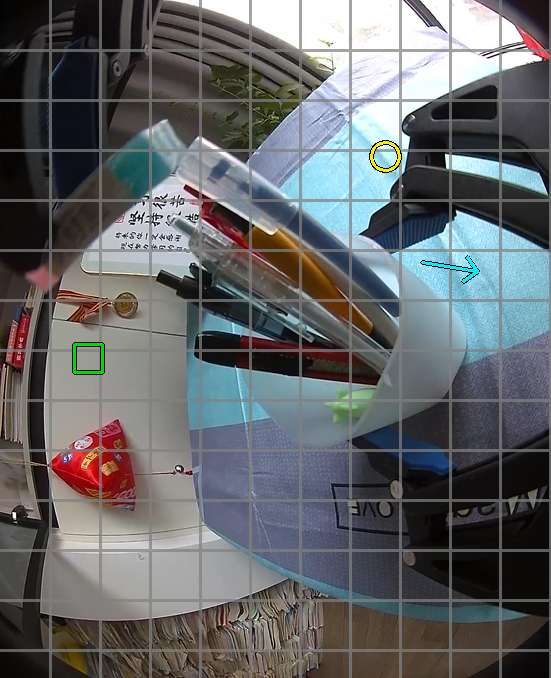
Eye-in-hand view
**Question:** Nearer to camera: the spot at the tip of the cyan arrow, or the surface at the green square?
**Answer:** the spot at the tip of the cyan arrow

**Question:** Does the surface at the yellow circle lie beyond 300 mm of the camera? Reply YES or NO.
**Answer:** NO

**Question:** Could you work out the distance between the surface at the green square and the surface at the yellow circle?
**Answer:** about 657 mm

